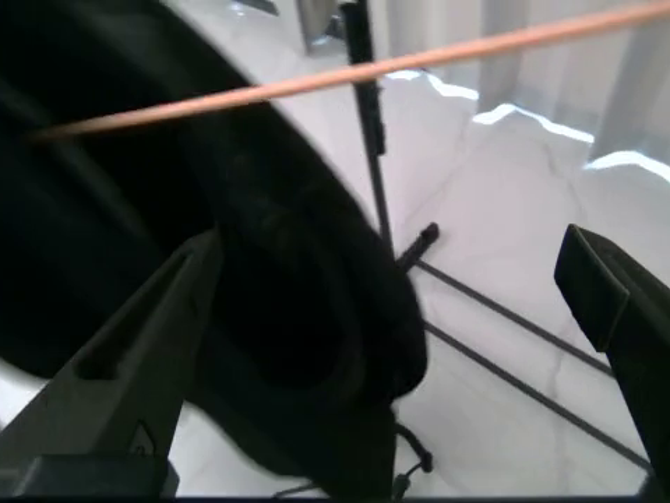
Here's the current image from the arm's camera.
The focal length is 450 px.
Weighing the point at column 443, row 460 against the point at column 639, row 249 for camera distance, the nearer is the point at column 443, row 460.
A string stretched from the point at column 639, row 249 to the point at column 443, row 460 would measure 0.75m.
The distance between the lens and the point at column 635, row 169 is 1.27m.
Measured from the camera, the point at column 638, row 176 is 1.26m away.
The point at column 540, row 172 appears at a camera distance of 1.33m.
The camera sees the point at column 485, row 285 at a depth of 1.16m.
